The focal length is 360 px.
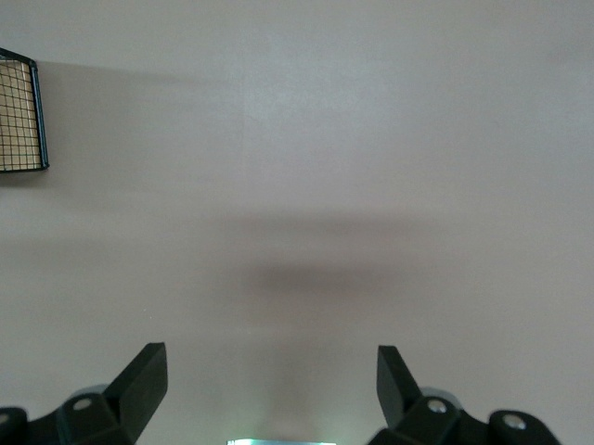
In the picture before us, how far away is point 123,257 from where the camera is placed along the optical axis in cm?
57.9

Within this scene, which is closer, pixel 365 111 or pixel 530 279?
pixel 365 111

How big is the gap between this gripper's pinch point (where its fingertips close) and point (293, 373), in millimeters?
493

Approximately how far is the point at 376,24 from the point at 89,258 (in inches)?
22.33

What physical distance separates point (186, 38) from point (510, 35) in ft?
1.508

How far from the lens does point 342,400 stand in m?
0.625

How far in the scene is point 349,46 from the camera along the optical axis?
508 mm

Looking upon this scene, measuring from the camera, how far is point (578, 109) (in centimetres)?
51.8

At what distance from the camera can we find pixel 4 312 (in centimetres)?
60.3

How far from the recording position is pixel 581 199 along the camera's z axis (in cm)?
54.5

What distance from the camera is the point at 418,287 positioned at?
0.579 metres

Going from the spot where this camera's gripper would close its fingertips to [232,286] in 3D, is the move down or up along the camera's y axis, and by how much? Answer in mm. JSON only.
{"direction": "down", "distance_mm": 43}

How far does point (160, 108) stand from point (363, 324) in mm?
466

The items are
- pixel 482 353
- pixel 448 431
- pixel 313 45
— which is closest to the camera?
pixel 448 431

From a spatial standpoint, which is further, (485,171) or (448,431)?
(485,171)

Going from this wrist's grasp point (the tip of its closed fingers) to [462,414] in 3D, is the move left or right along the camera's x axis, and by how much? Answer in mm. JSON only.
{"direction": "right", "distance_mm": 59}

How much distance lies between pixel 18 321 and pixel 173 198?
352mm

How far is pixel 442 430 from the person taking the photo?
0.095m

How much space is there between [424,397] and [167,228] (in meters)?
0.523

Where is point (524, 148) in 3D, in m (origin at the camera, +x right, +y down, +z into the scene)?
(0.336, -0.112, 0.531)

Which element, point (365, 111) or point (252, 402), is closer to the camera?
point (365, 111)

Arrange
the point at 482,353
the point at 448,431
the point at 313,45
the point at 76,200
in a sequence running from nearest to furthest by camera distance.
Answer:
the point at 448,431, the point at 313,45, the point at 76,200, the point at 482,353

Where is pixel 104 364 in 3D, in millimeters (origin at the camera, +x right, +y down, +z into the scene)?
(-339, 246, 619)

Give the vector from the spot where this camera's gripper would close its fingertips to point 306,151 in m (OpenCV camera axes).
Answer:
(0.022, -0.168, 0.375)

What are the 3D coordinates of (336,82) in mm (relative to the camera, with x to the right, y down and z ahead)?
(54, -205, 518)

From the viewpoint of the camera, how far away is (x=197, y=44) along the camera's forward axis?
1.676 feet

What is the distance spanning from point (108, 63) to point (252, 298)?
16.40 inches
